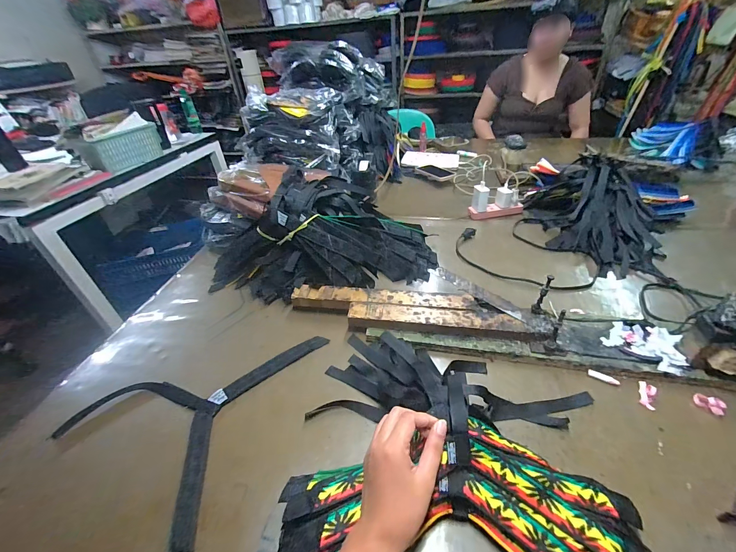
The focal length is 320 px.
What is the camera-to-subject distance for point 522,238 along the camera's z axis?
770 millimetres

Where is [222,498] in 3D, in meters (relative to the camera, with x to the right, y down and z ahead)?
(-0.168, 0.257, 0.365)

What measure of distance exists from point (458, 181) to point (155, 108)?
4.796ft

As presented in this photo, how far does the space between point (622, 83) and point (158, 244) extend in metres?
3.223

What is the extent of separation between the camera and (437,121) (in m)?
2.567

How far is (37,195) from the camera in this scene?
1.179 meters

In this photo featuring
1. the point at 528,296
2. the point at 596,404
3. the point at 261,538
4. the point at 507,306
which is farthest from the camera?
the point at 528,296

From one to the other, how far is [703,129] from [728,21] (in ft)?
3.287

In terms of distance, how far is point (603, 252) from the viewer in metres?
0.682

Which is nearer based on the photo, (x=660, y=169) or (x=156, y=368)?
(x=156, y=368)

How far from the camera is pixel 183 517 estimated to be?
0.356 m

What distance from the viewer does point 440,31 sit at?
7.469ft

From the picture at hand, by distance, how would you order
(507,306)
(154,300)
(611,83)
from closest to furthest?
(507,306) < (154,300) < (611,83)

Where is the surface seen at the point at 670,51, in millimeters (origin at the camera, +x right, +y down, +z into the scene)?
(1485, -1103, 1549)

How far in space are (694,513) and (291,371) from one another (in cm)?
50.1

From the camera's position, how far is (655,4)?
1.872 m

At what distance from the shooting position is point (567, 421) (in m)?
0.411

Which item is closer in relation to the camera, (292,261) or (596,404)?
(596,404)

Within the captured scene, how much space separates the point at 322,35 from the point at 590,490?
280.0cm

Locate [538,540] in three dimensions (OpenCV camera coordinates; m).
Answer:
(0.162, 0.250, 0.299)

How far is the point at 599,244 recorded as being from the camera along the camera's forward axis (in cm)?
69.3

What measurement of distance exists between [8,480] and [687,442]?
33.73 inches

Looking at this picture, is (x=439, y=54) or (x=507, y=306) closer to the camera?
(x=507, y=306)
